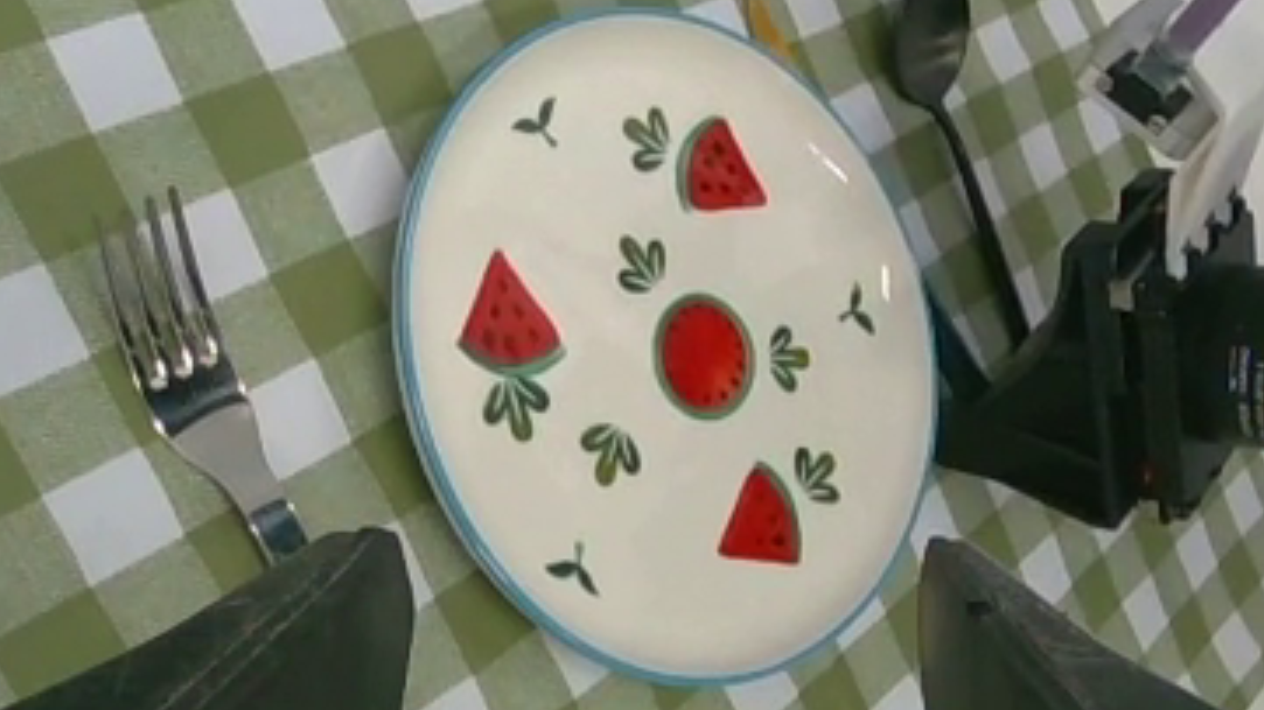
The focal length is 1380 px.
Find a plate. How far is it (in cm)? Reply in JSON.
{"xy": [660, 320], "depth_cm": 42.2}
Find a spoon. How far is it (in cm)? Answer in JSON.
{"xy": [933, 26], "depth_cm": 51.7}
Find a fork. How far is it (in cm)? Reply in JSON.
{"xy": [162, 306], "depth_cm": 33.1}
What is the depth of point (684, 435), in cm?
42.2
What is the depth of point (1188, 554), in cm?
60.5
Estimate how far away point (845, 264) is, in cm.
47.6
